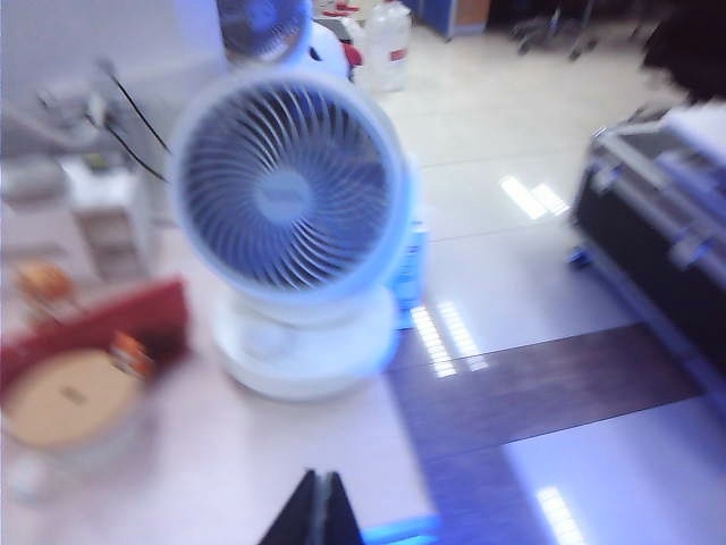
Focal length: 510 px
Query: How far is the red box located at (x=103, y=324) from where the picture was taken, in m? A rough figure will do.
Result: roughly 0.51 m
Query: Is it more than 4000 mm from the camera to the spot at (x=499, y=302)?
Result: no
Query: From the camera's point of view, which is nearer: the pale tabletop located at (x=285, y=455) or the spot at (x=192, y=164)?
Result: the spot at (x=192, y=164)
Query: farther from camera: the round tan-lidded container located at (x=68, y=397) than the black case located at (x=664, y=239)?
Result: no
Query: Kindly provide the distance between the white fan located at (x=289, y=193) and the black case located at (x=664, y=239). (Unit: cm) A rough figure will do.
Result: roughly 145 cm
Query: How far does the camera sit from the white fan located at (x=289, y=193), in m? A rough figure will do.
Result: roughly 0.41 m
